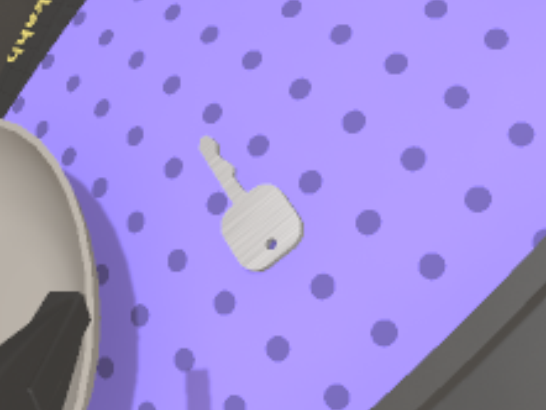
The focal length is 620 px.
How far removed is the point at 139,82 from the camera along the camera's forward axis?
25.3 centimetres

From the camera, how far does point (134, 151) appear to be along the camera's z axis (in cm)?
24.5

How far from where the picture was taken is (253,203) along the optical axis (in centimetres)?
21.3

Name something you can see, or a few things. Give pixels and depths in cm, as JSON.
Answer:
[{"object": "key", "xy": [253, 216], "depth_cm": 21.1}]

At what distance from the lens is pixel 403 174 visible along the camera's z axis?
19.7cm

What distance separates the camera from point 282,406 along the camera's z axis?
0.637 feet
